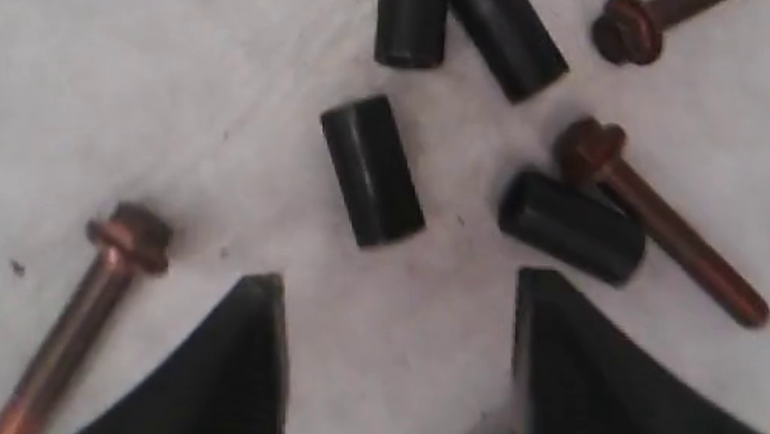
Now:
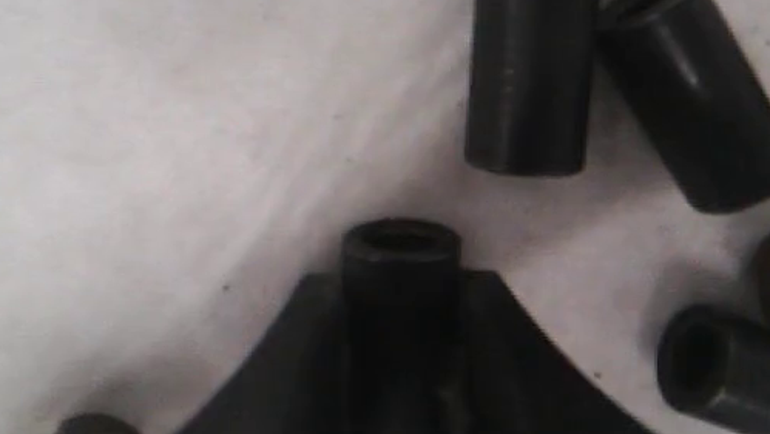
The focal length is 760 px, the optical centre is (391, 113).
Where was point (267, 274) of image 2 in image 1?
[251, 132]
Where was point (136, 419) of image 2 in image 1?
[164, 216]
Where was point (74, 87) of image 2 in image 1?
[146, 4]
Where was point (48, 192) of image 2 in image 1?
[123, 65]
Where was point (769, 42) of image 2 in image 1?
[557, 16]
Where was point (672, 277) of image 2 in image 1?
[506, 159]
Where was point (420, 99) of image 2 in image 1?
[349, 31]
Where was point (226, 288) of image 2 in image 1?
[225, 138]
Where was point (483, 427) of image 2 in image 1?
on the gripper
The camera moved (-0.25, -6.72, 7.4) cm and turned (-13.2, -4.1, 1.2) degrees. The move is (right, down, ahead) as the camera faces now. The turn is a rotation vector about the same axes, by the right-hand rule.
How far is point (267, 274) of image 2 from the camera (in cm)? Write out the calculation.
In image 1: (251, 132)
Lens distortion: small
With the camera's turn undone = (251, 132) rotated by (13.2, 4.1, -1.2) degrees = (303, -42)
Shift in y = -42 - 274 = -316 px
Pixels from centre = -42 - 113 = -155 px
Depth = (focal length * move down - pixels from centre * move ahead) / shift = (760 * (-6.72) - (-155) * 7.4) / (-316) = (-5107.2 - (-1147)) / (-316) = -3960.2 / (-316) = 12.5 cm
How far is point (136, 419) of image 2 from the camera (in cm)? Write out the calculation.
In image 1: (164, 216)
Lens distortion: small
With the camera's turn undone = (164, 216) rotated by (13.2, 4.1, -1.2) degrees = (224, 44)
Shift in y = 44 - 419 = -375 px
Pixels from centre = 44 - 113 = -69 px
Depth = (focal length * move down - pixels from centre * move ahead) / shift = (760 * (-6.72) - (-69) * 7.4) / (-375) = (-5107.2 - (-510.6)) / (-375) = -4596.6 / (-375) = 12.3 cm
